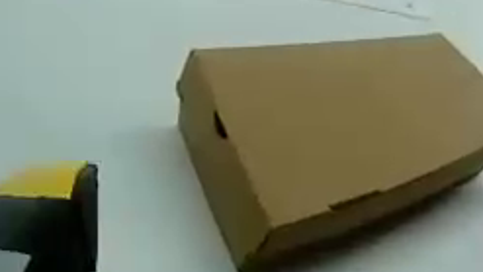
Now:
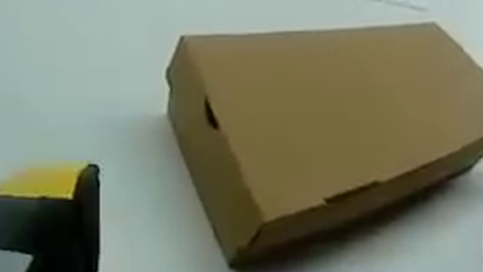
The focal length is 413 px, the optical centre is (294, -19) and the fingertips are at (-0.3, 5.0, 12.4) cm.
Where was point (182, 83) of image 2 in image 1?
[193, 95]
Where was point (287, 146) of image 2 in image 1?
[294, 155]
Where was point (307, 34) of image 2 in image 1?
[315, 46]
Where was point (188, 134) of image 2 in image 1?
[199, 145]
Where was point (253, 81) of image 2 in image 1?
[262, 93]
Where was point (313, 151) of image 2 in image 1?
[319, 160]
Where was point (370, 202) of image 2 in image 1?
[373, 211]
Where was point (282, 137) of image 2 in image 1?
[289, 147]
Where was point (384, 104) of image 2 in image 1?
[388, 114]
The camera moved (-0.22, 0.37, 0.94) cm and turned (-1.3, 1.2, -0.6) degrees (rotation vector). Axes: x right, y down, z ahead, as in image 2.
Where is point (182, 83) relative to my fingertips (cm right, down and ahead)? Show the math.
Match in image 1: (193, 95)
Lens distortion: small
With the camera's turn undone = (193, 95) rotated by (1.3, -1.2, 0.6) degrees = (183, 84)
Disparity in x = 183 - 182 = 1 px, too small to triangulate
Depth ≈ 29.2 cm
Right of the camera ≈ -8.3 cm
Down from the camera ≈ 7.5 cm
From the fingertips = (right, down, depth) - fingertips = (-8.3, 7.5, 29.2) - (-0.3, 5.0, 12.4) = (-8.0, 2.5, 16.8) cm
Between the fingers? no
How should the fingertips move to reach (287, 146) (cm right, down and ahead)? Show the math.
Match in image 1: (294, 155)
Lens distortion: too large to triangulate
Depth ≈ 23.9 cm
Right of the camera ≈ -0.4 cm
Down from the camera ≈ 10.1 cm
From the fingertips = (right, down, depth) - fingertips = (-0.4, 10.1, 23.9) - (-0.3, 5.0, 12.4) = (-0.1, 5.1, 11.5) cm
Between the fingers? no
